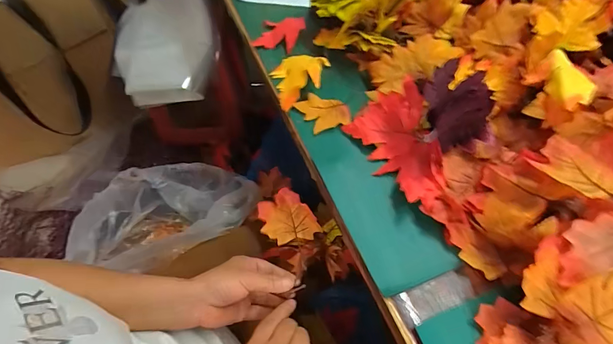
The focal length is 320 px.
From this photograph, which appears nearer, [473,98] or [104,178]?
[473,98]

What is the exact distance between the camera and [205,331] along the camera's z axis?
386mm

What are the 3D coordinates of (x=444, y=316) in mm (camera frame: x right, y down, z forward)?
(139, 146, 321)

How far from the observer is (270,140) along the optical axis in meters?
1.119

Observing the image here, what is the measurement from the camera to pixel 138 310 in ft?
1.094

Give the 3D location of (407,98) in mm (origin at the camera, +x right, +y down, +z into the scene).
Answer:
(126, -93, 400)

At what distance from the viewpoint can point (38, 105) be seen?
1.009m

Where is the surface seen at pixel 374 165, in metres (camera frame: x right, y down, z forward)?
(0.089, -0.009, 0.418)

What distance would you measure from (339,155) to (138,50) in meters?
0.792

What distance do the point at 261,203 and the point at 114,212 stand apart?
0.438 m

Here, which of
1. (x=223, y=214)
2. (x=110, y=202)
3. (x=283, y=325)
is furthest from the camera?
(x=110, y=202)

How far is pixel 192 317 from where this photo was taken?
1.138ft

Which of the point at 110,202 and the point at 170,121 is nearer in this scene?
the point at 110,202

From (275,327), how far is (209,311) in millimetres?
77

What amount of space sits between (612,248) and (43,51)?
125.4cm

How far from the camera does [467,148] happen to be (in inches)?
15.81

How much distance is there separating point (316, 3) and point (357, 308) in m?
0.546

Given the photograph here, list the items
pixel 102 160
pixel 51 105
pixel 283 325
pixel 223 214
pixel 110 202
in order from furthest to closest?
pixel 102 160 → pixel 51 105 → pixel 110 202 → pixel 223 214 → pixel 283 325

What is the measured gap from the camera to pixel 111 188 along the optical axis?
0.776 m

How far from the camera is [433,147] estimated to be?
0.375 m

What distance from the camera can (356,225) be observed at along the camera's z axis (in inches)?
16.75

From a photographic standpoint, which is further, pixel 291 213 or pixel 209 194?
pixel 209 194

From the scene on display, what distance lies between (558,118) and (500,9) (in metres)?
0.204
